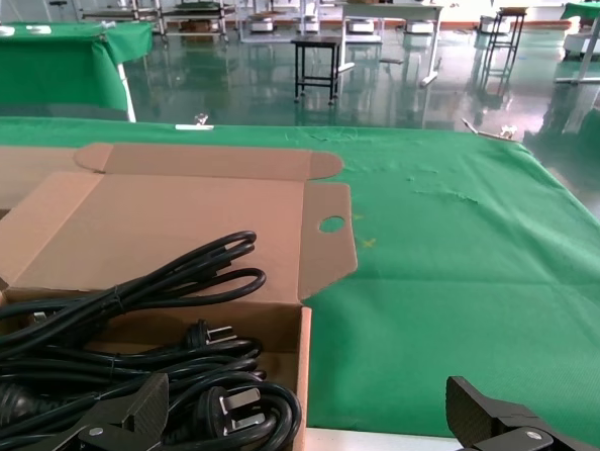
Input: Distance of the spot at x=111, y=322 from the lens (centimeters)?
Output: 31.8
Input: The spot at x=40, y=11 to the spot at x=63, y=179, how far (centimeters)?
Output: 632.4
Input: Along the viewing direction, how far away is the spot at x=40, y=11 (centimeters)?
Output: 512.5
